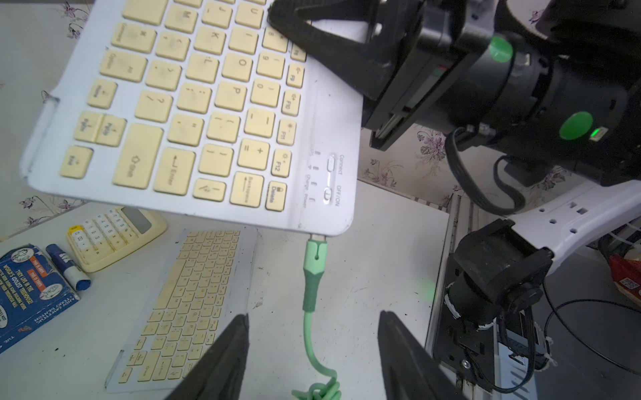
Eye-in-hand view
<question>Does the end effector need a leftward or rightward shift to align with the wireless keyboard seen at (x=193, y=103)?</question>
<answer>Left, that's it.</answer>
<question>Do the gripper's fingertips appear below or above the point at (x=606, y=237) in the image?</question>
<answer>In the image, the gripper's fingertips are below the point at (x=606, y=237).</answer>
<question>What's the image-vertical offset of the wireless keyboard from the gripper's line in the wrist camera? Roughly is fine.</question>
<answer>Around 77 mm up, I think.</answer>
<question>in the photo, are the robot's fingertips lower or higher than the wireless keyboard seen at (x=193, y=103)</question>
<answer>In the photo, the robot's fingertips appear lower than the wireless keyboard seen at (x=193, y=103).</answer>
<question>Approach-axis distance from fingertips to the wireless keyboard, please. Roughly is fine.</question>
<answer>Approx. 56 mm.</answer>
